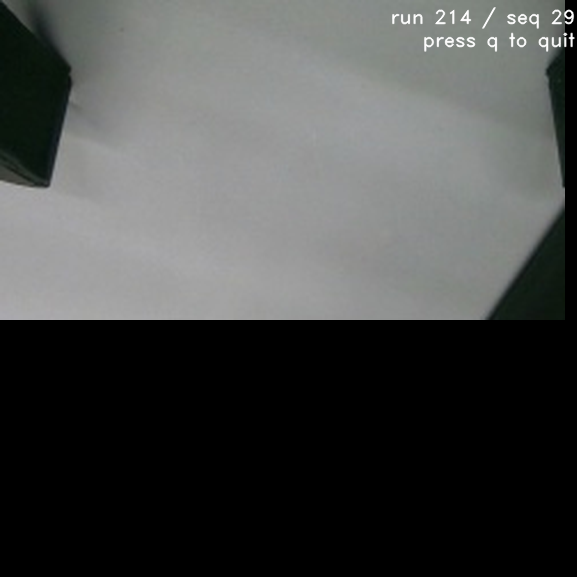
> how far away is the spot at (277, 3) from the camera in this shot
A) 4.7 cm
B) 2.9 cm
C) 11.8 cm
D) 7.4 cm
C) 11.8 cm
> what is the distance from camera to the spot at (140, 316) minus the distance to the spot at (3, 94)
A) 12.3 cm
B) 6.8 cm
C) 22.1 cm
B) 6.8 cm
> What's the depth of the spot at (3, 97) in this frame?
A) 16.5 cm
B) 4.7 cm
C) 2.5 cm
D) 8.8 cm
D) 8.8 cm
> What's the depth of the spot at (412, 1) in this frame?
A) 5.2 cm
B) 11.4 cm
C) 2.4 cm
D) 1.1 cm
B) 11.4 cm
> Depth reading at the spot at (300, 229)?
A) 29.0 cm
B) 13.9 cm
B) 13.9 cm
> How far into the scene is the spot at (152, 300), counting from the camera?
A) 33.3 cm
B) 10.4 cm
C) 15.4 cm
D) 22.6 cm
C) 15.4 cm
